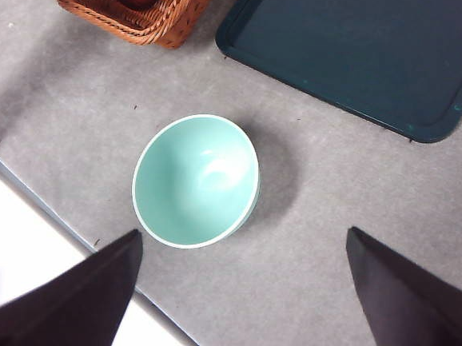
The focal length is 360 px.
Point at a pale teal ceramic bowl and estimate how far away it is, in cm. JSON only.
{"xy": [197, 180], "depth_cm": 36.4}
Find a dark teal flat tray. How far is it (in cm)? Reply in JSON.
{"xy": [365, 43], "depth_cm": 36.0}
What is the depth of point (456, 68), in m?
0.325
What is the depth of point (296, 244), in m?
0.323
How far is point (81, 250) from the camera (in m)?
0.392
